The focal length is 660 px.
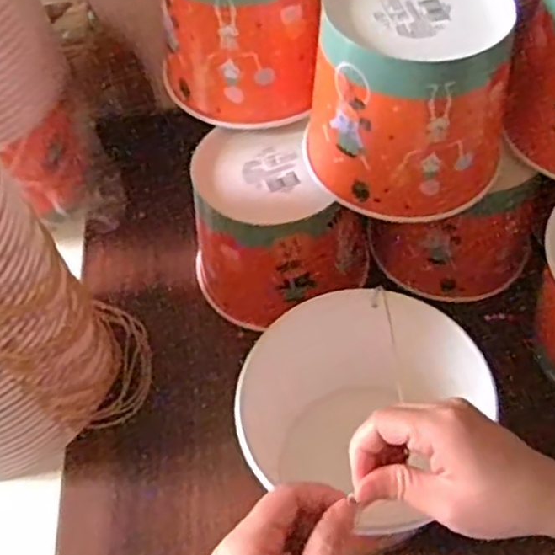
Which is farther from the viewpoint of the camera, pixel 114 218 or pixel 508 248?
pixel 114 218

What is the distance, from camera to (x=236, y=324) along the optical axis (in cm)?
62.4

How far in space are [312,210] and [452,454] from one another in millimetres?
245

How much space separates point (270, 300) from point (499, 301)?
0.211 metres

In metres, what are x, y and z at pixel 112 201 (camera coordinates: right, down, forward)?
(-0.167, -0.079, 0.708)

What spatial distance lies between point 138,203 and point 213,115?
0.171m

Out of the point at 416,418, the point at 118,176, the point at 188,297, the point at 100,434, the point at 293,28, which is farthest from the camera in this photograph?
the point at 118,176

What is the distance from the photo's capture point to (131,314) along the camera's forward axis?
25.13 inches

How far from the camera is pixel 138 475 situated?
0.552 m

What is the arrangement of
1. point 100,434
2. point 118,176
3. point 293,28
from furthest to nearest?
point 118,176, point 100,434, point 293,28

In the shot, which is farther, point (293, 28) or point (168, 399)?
point (168, 399)

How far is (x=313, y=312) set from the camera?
19.84 inches

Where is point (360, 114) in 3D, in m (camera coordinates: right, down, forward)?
(0.058, -0.113, 0.449)

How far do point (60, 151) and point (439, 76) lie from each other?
389mm

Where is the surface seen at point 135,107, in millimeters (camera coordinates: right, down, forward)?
(-148, -181, 722)

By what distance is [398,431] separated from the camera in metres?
0.337

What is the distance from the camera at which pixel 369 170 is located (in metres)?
0.476

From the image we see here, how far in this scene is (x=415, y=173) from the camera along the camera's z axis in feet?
1.537

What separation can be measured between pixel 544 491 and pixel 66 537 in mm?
366

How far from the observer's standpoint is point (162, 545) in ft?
1.719

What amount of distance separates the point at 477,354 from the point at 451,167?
13.5cm

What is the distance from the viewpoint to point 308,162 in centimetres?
54.4

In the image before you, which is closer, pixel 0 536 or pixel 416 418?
pixel 416 418
